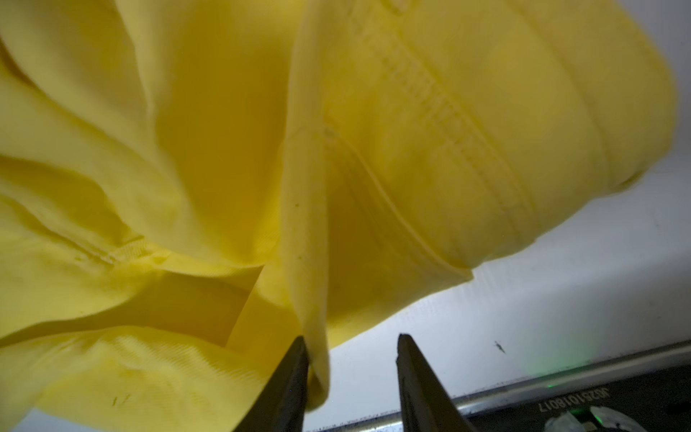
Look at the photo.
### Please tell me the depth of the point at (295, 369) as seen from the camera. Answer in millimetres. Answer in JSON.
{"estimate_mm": 73}

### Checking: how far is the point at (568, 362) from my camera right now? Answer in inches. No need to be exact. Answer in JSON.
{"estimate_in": 6}

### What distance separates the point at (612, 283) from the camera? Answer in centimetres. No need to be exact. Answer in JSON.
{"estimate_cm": 15}

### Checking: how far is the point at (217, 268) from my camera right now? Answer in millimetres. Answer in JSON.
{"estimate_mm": 134}

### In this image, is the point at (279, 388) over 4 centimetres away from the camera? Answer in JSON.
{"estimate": true}

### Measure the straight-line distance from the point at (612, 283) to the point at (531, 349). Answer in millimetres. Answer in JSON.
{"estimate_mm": 62}

